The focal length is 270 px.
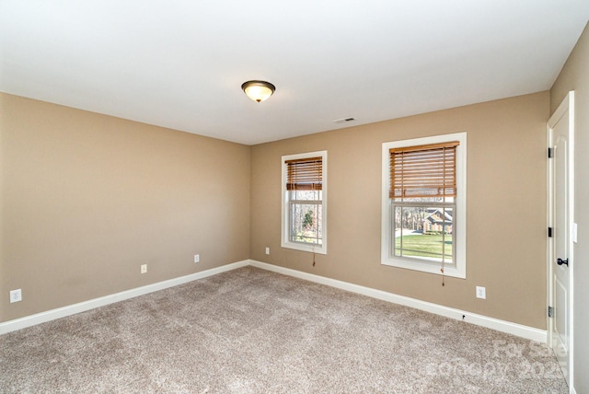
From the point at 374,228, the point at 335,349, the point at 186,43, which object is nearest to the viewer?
the point at 186,43

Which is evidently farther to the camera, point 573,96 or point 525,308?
point 525,308

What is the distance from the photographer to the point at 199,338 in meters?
2.68

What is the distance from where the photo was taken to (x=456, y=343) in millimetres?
2586

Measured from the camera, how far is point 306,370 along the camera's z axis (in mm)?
2197

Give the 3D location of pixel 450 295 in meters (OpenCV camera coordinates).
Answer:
(1.85, 1.17, 3.17)

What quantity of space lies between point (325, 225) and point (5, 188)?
12.7ft

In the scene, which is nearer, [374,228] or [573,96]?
[573,96]

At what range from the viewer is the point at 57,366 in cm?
222

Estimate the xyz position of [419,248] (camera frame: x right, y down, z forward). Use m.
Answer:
(1.63, 0.67, 3.49)

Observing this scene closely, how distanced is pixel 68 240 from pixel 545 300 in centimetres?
523

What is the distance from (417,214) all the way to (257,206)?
9.77 ft

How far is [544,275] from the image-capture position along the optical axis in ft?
8.70

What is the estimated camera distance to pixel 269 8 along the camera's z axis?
151cm

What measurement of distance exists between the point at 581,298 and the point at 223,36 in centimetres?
292

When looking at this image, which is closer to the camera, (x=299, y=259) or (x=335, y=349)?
(x=335, y=349)

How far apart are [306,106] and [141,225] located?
9.37ft

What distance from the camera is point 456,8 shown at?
1.51 meters

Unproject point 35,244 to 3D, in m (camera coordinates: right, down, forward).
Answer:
(-2.86, 0.52, 2.96)

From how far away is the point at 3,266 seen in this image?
108 inches

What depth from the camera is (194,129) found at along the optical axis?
4.22 metres

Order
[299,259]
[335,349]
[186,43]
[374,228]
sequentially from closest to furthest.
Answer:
[186,43]
[335,349]
[374,228]
[299,259]

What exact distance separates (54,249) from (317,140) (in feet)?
12.3
